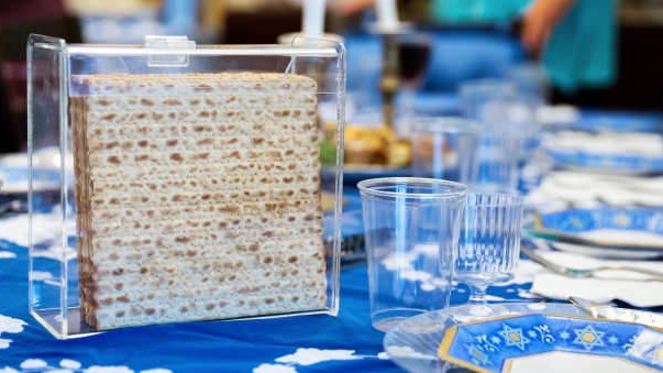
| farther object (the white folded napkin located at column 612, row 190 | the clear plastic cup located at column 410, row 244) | the white folded napkin |
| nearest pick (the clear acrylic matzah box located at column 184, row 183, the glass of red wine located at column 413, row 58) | the clear acrylic matzah box |
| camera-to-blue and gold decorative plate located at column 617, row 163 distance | 170.4 centimetres |
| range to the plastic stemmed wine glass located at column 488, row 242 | 108.6 centimetres |
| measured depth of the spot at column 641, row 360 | 97.7 centimetres |
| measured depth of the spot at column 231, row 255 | 105.4 centimetres |
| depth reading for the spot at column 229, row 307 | 105.9 centimetres |
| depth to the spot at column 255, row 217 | 106.0 centimetres |
